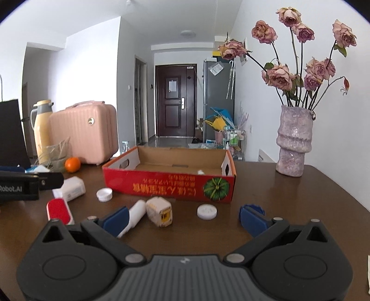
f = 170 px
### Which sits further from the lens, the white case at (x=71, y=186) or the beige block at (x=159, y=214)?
the white case

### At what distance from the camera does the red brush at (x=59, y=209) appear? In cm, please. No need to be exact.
28 cm

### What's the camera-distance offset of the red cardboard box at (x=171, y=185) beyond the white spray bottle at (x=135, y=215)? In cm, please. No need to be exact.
8 cm

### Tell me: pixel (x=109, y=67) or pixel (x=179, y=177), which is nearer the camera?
pixel (x=179, y=177)

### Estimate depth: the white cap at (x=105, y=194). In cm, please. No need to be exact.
38 cm

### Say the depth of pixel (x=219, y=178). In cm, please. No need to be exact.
36 cm

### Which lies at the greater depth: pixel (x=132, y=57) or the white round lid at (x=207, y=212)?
pixel (x=132, y=57)

